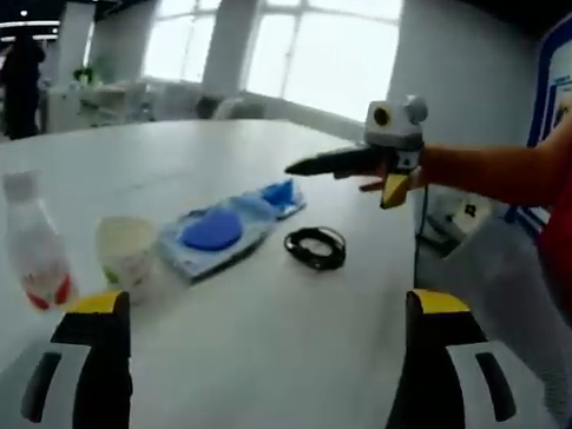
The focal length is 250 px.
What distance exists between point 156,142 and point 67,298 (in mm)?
767

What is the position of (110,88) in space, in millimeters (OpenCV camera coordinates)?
(-2141, -1493, 2211)

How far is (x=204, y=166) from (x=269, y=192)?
0.254 metres

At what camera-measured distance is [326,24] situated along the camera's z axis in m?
2.068

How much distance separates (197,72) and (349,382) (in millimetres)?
3750

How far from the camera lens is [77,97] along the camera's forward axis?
6.283 ft

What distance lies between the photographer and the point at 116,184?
44.7 centimetres

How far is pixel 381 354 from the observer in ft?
0.848

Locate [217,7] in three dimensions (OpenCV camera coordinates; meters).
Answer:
(-0.892, -2.822, 2.467)

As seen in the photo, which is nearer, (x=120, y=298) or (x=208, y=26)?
(x=120, y=298)

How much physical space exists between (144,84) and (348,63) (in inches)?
90.73

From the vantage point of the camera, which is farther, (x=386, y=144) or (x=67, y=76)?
(x=67, y=76)

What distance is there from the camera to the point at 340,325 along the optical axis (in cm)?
29.2

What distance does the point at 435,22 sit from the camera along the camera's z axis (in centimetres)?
154.4

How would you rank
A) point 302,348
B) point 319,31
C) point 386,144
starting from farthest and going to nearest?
point 319,31
point 386,144
point 302,348

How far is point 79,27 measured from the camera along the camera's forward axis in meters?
2.617

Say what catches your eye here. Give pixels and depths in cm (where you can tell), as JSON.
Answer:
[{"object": "bottle", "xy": [35, 243]}, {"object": "blue packet", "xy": [221, 229], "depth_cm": 39.6}, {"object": "coiled black cable", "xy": [316, 248]}, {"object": "cup", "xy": [126, 251], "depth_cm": 20.3}]

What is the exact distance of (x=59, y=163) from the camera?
0.440 meters
